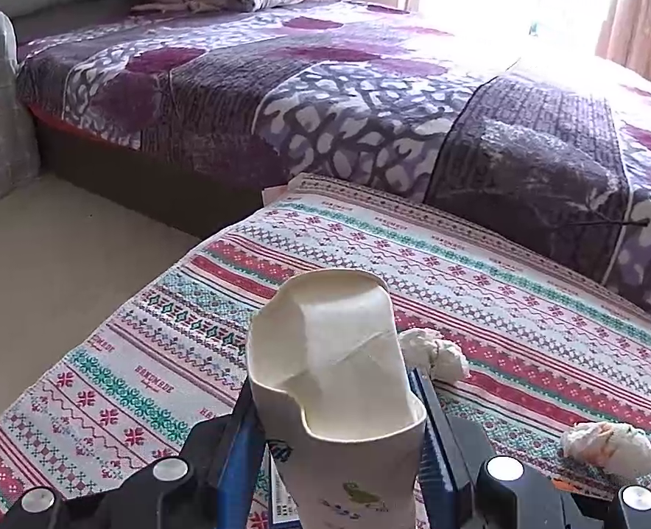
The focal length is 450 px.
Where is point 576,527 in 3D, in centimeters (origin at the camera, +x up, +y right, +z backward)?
(-4.5, 4.3, -6.0)

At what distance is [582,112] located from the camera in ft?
2.330

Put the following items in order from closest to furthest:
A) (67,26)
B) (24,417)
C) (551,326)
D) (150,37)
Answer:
(24,417) < (551,326) < (150,37) < (67,26)

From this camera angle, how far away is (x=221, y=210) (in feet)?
2.641

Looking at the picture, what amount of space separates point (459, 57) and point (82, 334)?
3.247 ft

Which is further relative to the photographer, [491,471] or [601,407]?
[601,407]

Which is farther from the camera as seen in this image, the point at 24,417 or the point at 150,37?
the point at 150,37

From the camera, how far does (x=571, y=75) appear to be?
98.3 cm

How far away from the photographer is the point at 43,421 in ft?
0.954

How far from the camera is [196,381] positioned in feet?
1.114

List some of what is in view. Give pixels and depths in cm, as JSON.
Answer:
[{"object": "crushed paper cup", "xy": [340, 412], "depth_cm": 9.5}, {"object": "patterned table", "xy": [532, 316], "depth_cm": 40.8}, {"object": "tissue wad", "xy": [434, 353], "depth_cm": 33.8}]

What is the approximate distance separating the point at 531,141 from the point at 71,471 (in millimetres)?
636

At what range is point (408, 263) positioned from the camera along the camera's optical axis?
45.9cm

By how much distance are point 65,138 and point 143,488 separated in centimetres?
116.9

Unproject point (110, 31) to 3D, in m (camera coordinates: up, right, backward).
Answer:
(0.737, -0.684, -1.183)

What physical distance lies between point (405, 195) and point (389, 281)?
202 mm

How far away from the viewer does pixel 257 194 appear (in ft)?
2.407

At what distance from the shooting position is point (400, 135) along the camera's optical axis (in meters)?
0.587
